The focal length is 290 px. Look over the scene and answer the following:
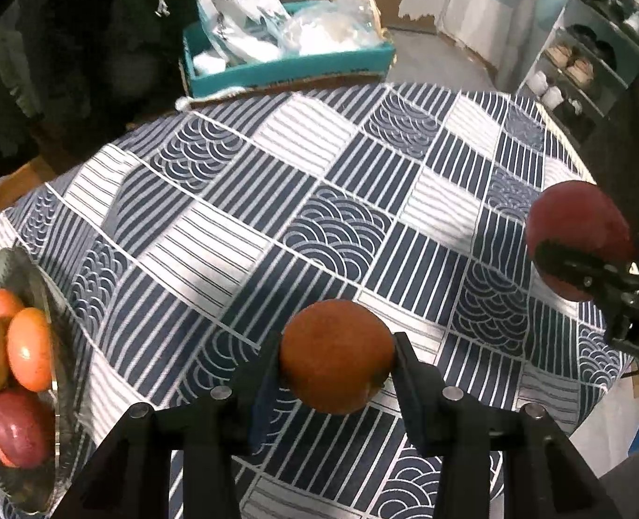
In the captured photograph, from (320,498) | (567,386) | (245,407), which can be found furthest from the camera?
(567,386)

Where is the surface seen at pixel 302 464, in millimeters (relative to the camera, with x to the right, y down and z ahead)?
(-12, 124, 141)

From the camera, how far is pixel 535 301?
0.210m

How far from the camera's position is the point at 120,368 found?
14.6cm

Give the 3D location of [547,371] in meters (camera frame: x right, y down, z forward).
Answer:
(0.190, 0.094, 0.171)

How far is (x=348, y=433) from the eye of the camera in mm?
157

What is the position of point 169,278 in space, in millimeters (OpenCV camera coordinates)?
(-105, 13, 182)

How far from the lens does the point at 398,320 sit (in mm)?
200

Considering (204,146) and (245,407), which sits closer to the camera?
(245,407)

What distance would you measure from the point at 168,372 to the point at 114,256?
0.313ft

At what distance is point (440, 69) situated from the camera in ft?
3.482

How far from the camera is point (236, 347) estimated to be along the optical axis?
17.6 cm

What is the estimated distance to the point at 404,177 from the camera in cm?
25.4

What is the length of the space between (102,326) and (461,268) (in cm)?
28.6

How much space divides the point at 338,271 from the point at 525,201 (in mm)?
231

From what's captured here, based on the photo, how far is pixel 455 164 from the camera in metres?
0.268

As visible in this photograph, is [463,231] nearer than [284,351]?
No

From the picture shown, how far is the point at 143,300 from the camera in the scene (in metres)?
0.170

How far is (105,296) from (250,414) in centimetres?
17.1

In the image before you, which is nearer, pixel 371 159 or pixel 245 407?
pixel 245 407

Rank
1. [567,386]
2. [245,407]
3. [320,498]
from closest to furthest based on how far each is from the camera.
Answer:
[245,407]
[320,498]
[567,386]

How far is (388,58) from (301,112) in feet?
0.963

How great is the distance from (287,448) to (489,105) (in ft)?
1.416
